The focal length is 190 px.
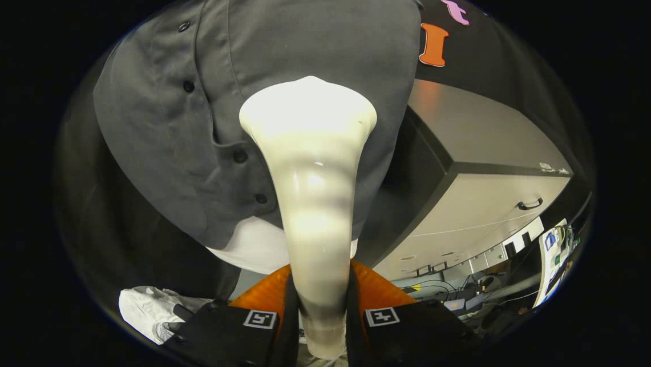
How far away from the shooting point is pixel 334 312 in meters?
0.092

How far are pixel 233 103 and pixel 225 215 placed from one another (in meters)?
0.186

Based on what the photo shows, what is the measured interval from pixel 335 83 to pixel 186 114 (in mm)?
155

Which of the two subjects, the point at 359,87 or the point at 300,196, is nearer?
the point at 300,196

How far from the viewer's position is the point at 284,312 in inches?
2.73

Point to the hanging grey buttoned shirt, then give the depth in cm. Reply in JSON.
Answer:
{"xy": [180, 119], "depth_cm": 14.5}

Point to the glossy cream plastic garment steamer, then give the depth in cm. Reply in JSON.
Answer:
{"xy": [312, 204], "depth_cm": 10.3}

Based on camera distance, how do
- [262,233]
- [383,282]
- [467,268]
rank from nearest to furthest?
[383,282] → [262,233] → [467,268]

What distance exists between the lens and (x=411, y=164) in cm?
19.5

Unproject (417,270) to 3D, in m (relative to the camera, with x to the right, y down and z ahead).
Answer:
(0.359, 0.382, 0.584)

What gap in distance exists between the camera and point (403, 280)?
96.1cm

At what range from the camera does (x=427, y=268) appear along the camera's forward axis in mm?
539

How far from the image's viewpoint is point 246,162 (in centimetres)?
19.0

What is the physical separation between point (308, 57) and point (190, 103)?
4.99 inches

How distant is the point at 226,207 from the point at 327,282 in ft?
0.656

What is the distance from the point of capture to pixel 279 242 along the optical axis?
300 millimetres

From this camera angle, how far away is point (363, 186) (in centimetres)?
23.4

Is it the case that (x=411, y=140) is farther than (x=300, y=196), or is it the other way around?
(x=411, y=140)

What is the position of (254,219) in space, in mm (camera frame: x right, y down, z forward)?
(-107, 61, 263)
